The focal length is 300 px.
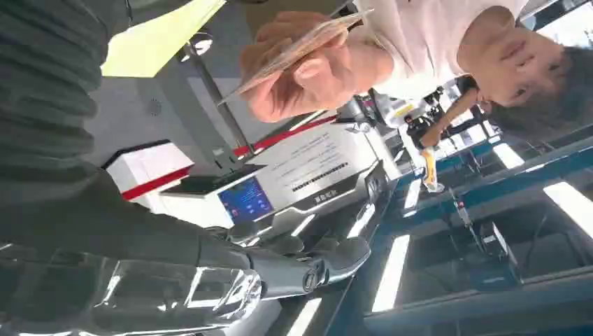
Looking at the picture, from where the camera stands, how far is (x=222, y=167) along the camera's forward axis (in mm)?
1548

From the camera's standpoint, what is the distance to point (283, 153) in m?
9.21

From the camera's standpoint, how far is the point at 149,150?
365.4 centimetres
